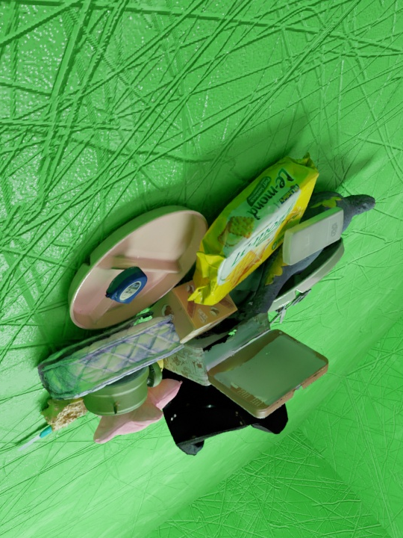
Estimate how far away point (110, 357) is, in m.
0.987
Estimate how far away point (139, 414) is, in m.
1.211
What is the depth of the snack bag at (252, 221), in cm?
102.4
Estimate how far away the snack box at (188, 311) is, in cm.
111.4
